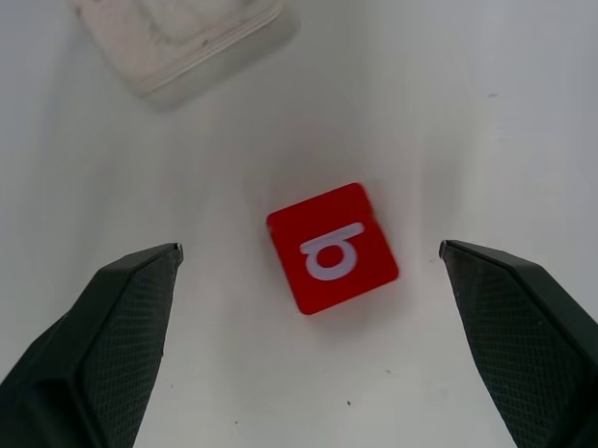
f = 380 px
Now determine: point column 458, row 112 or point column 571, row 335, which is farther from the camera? point column 458, row 112
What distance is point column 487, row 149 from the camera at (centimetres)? 13.1
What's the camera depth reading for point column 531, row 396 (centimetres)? 6.7
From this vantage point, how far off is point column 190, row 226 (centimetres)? 12.5
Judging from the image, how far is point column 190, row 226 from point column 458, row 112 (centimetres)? 10.0
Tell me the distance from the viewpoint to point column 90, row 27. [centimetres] 12.9
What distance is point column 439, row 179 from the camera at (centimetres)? 12.8
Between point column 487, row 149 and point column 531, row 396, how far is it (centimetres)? 8.8
